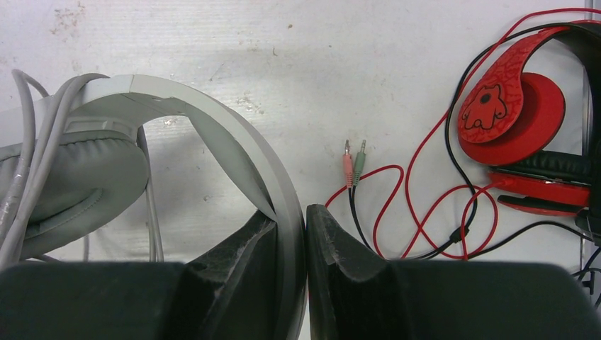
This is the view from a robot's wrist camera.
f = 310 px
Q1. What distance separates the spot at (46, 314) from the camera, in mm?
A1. The spot at (46, 314) lies at roughly 30 mm from the camera.

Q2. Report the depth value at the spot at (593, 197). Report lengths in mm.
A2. Measured from the camera, the spot at (593, 197) is 237 mm away.

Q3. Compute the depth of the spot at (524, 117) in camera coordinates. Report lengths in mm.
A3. Relative to the camera, the spot at (524, 117) sits at a depth of 244 mm.

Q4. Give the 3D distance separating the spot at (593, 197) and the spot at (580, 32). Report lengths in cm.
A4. The distance separating the spot at (593, 197) and the spot at (580, 32) is roughly 15.2 cm.

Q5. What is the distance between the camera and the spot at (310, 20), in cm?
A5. The distance from the camera to the spot at (310, 20) is 29.6 cm.

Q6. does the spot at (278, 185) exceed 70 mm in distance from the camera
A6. Yes.

